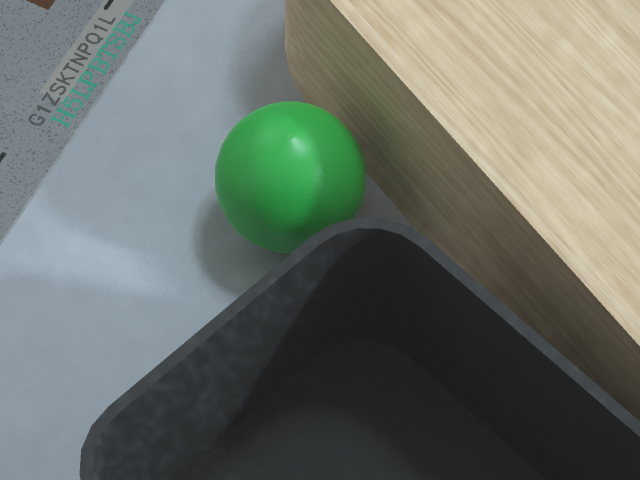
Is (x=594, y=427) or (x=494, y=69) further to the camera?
(x=494, y=69)

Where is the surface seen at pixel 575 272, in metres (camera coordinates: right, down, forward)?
(0.086, 0.011, 0.757)

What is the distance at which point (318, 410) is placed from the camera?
2.691 feet

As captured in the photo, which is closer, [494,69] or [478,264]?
[478,264]

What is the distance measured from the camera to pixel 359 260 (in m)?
0.78

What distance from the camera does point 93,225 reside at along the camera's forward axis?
0.86m

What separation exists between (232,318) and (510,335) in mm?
93

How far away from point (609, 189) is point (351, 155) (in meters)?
0.11

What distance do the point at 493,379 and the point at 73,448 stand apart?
0.510ft

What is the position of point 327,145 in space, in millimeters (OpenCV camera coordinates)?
(3, -34, 819)

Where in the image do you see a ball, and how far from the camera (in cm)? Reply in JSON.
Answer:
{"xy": [288, 175], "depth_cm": 81.2}

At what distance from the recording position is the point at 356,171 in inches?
32.56

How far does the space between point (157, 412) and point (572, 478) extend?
15.0 centimetres

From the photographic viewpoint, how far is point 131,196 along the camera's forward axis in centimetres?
87.0

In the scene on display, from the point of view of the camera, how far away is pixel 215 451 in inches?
31.95

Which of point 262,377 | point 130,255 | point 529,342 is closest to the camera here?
point 529,342

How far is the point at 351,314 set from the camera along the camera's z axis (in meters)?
0.82

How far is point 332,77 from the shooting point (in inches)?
33.59
